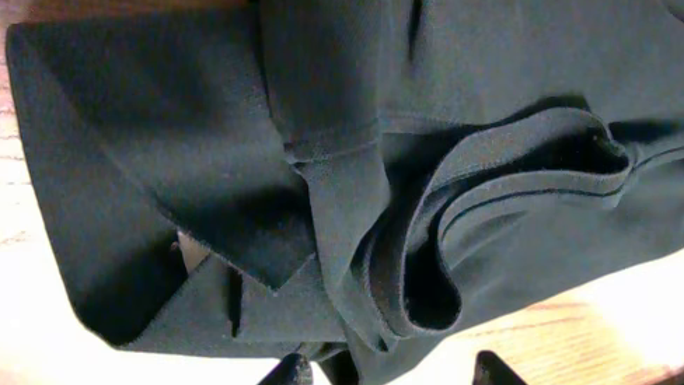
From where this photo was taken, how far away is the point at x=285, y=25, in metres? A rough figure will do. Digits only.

0.14

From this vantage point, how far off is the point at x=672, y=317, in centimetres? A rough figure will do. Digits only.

35

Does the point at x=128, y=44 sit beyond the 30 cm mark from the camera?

nope

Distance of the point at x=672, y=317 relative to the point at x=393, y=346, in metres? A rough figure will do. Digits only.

0.29

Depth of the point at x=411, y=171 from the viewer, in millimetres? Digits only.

185

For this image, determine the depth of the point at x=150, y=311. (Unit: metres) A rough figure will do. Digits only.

0.16

